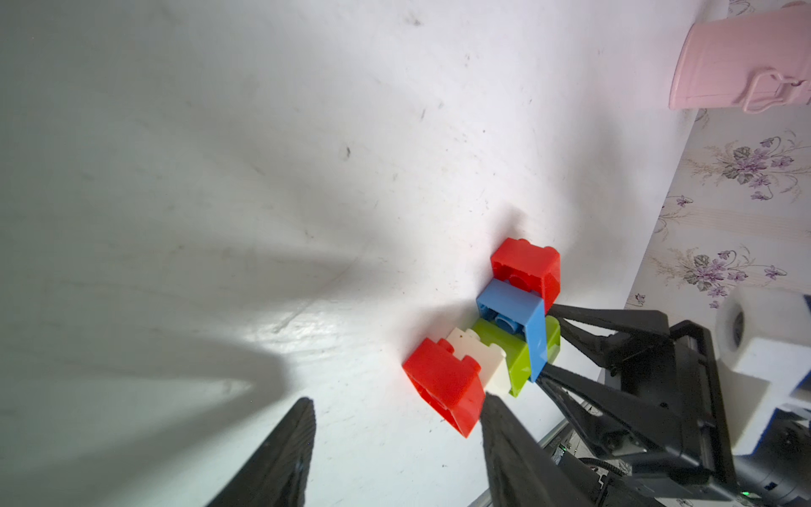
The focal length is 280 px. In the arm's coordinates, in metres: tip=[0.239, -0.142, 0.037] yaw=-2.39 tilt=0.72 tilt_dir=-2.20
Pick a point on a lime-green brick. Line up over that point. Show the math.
Lime-green brick: at (491, 333)
Where the gripper would land: (353, 360)
Error right in the image ≈ 0.083 m
Error up in the image ≈ -0.018 m (as if seen from straight overhead; perspective puts the point's pixel above the landing spot)
Image right, in the arm's axes = (cos(yaw), sin(yaw)) = (cos(-2.39), sin(-2.39)) = (-0.731, -0.683)
Image up, in the arm's axes = (-sin(yaw), cos(yaw)) = (0.683, -0.731)
Move = error right × image right + error up × image up = 0.083 × (-0.731, -0.683) + (-0.018) × (0.683, -0.731) = (-0.073, -0.044) m
New position = tip + move = (0.239, -0.142) + (-0.073, -0.044) = (0.166, -0.186) m
Distance to move = √((-0.073)² + (-0.044)²) = 0.085 m
Lined up to begin with (within 0.02 m)? 0.085 ≥ 0.02, so no
